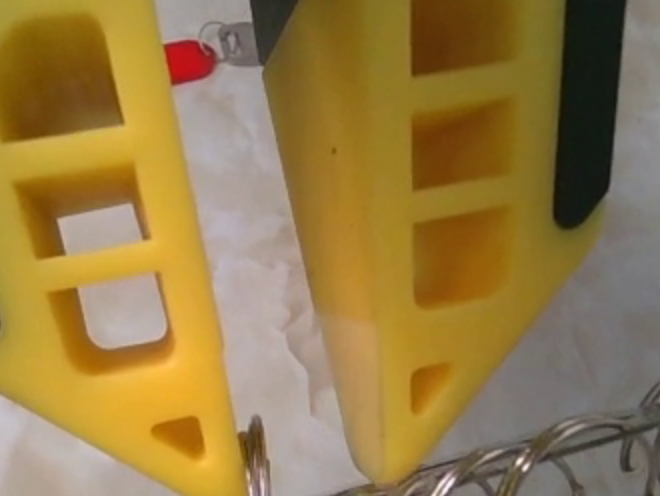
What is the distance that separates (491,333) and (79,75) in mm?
50

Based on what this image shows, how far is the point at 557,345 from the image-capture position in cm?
32.1

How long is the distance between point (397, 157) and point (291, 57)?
3.3 centimetres

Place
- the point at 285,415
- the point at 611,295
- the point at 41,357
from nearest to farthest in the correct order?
the point at 41,357, the point at 285,415, the point at 611,295

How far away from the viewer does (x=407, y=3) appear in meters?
0.073

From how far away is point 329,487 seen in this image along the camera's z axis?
0.272 meters

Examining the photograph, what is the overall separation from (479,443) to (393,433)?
0.216 meters

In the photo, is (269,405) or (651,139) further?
(651,139)

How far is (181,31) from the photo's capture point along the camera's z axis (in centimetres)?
36.2

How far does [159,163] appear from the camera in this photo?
2.78 inches

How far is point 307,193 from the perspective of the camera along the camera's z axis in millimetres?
107

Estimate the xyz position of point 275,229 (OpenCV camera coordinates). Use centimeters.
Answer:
(-2.3, -0.7, 32.0)

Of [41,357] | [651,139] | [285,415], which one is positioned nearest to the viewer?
[41,357]

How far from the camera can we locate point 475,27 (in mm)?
82

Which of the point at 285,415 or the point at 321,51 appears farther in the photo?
the point at 285,415

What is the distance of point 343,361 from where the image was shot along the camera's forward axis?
0.100 m

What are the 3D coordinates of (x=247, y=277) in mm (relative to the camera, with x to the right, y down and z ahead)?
(-33, 12, 306)

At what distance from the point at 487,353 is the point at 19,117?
0.178 ft

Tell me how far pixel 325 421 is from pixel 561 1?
0.225 m

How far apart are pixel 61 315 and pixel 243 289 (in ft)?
0.750

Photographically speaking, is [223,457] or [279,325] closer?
[223,457]

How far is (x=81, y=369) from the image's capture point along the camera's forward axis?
0.248 feet

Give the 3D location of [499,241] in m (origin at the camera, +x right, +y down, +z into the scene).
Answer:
(0.018, -0.001, 0.086)
